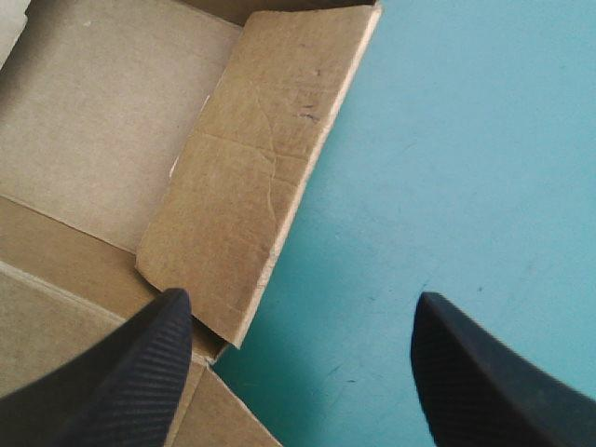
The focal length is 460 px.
Distance the end effector must still advance to come level with the box at (166,125)?
Close to 21 cm.
what in-plane offset gets the end effector aligned with the box at (166,125) in the wrist cam view
That's 9 cm left and 1 cm up.
